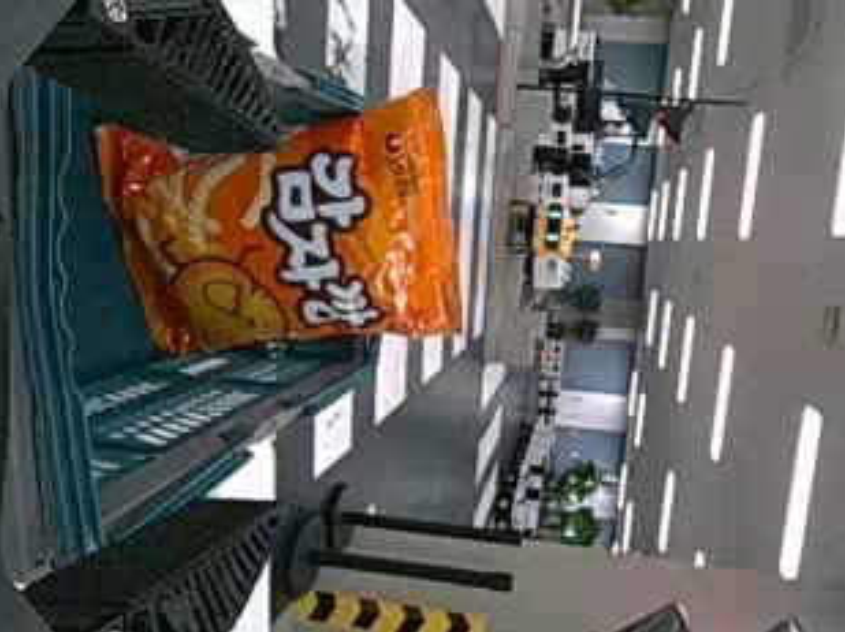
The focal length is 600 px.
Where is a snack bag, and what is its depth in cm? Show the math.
Pixel: (291, 242)
Edge pixels: (125, 247), (446, 210)
Apparent span = √((446 − 125)² + (247 − 210)²) = 323 px
True span ≈ 21.6 cm
Distance = focal length × true span / apparent span = 600 × 21.6 / 323 = 40.1 cm
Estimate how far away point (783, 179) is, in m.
5.071
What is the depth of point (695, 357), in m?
7.851
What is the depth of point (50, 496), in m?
0.188
